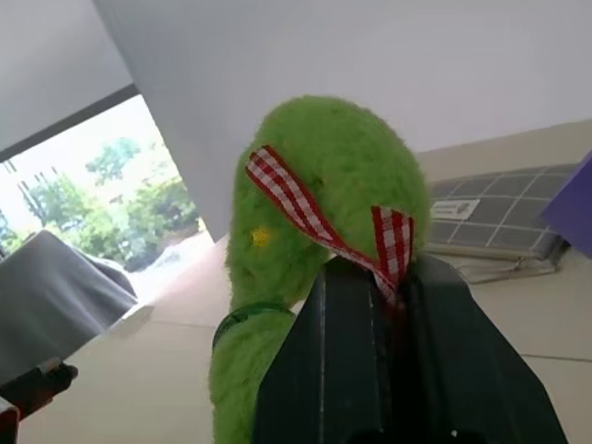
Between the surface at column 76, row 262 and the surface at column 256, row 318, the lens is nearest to the surface at column 256, row 318.
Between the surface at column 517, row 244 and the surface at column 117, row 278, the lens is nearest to the surface at column 517, row 244.
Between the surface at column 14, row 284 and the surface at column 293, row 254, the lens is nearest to the surface at column 293, row 254.
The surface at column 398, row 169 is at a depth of 91mm.
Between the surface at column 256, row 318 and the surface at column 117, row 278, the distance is 1216mm.
